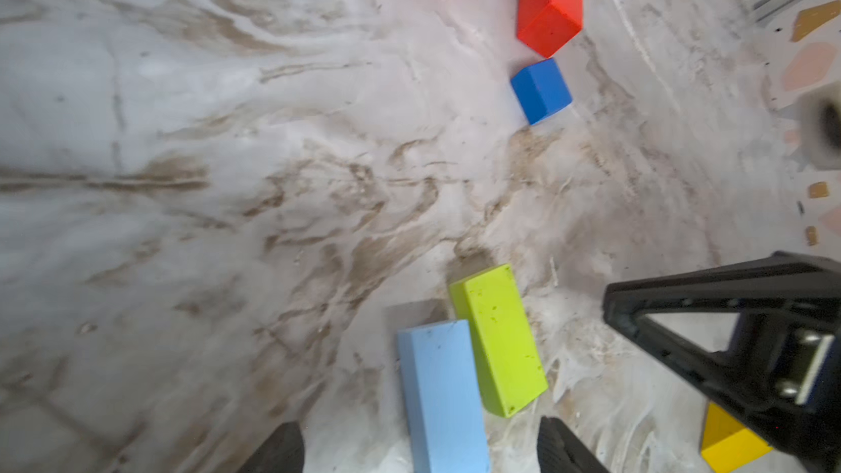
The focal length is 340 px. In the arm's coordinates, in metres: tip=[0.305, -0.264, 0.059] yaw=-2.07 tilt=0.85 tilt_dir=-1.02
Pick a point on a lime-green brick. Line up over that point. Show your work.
Lime-green brick: pixel (485, 297)
Where the gripper would land: (359, 413)
Error right in the image ≈ 0.053 m
Error up in the image ≈ 0.043 m
Image right, in the arm's axes = (cos(yaw), sin(yaw)) = (cos(-2.07), sin(-2.07)) = (-0.479, -0.878)
Image up, in the arm's axes = (-sin(yaw), cos(yaw)) = (0.878, -0.479)
Move = error right · image right + error up · image up = 0.053 · (-0.479, -0.878) + 0.043 · (0.878, -0.479) = (0.012, -0.067) m
Goal = tip + move = (0.305, -0.264) + (0.012, -0.067) = (0.317, -0.331) m
Distance to move = √(0.012² + (-0.067)²) = 0.068 m
Lined up before moving (within 0.02 m)? 0.068 ≥ 0.02, so no
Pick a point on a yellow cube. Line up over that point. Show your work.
Yellow cube: pixel (731, 446)
Where the gripper would land: (359, 413)
Error right in the image ≈ 0.269 m
Error up in the image ≈ -0.044 m
Image right, in the arm's axes = (cos(yaw), sin(yaw)) = (cos(-2.07), sin(-2.07)) = (-0.479, -0.878)
Image up, in the arm's axes = (-sin(yaw), cos(yaw)) = (0.878, -0.479)
Move = error right · image right + error up · image up = 0.269 · (-0.479, -0.878) + (-0.044) · (0.878, -0.479) = (-0.167, -0.215) m
Goal = tip + move = (0.305, -0.264) + (-0.167, -0.215) = (0.138, -0.479) m
Distance to move = √((-0.167)² + (-0.215)²) = 0.272 m
Lined up before moving (within 0.02 m)? 0.272 ≥ 0.02, so no
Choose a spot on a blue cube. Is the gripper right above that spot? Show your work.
Blue cube: pixel (539, 84)
Where the gripper would land: (359, 413)
Error right in the image ≈ 0.098 m
Error up in the image ≈ 0.165 m
Image right, in the arm's axes = (cos(yaw), sin(yaw)) = (cos(-2.07), sin(-2.07)) = (-0.479, -0.878)
Image up, in the arm's axes = (-sin(yaw), cos(yaw)) = (0.878, -0.479)
Move = error right · image right + error up · image up = 0.098 · (-0.479, -0.878) + 0.165 · (0.878, -0.479) = (0.098, -0.165) m
Goal = tip + move = (0.305, -0.264) + (0.098, -0.165) = (0.403, -0.429) m
Distance to move = √(0.098² + (-0.165)²) = 0.192 m
Lined up (within 0.02 m)? 0.192 ≥ 0.02, so no
